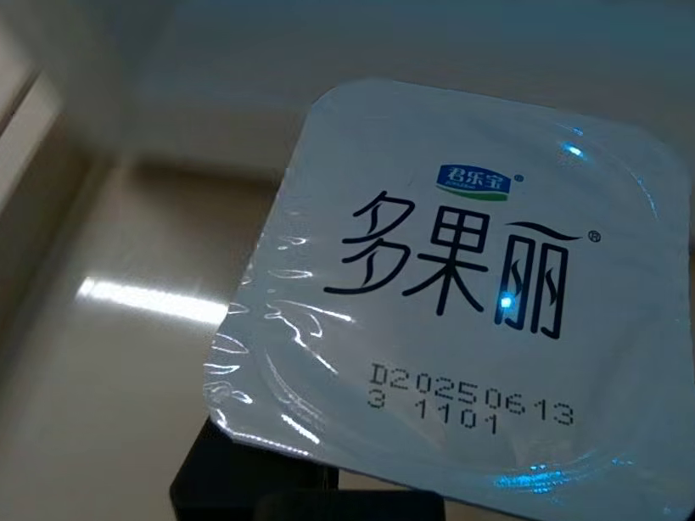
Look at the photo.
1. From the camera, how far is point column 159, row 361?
Maybe 8.0 inches.
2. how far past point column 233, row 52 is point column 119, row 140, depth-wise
1.3 inches.
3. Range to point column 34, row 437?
Roughly 7.7 inches.
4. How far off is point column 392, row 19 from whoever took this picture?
It's 7.4 inches away.
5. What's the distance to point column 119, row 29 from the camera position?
7.0 inches from the camera.
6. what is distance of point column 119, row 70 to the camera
Depth: 7.5 inches.
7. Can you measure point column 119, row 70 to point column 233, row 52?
My estimate is 1.5 inches.
